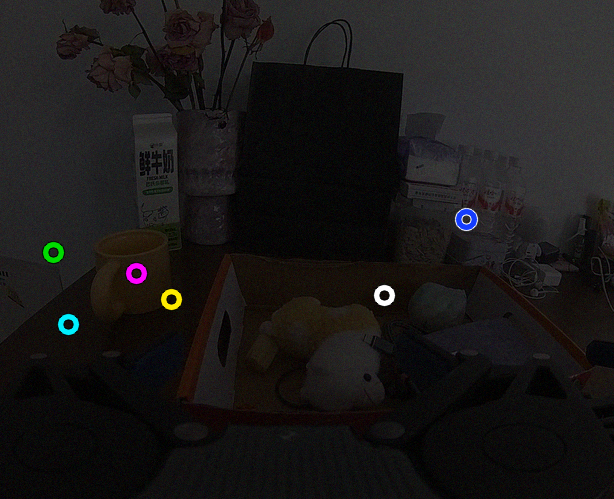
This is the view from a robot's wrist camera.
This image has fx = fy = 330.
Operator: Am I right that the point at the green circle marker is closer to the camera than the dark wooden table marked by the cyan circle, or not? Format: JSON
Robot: {"result": false}
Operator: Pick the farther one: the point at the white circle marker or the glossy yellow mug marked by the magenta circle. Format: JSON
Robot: {"result": "point at the white circle marker"}
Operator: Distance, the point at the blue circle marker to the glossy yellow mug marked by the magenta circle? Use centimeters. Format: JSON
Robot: {"result_cm": 57.7}
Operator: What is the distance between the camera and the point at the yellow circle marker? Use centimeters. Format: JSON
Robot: {"result_cm": 39.7}
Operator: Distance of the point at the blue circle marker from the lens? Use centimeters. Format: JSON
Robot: {"result_cm": 60.7}
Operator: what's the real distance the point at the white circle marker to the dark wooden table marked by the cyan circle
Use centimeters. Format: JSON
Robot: {"result_cm": 38.0}
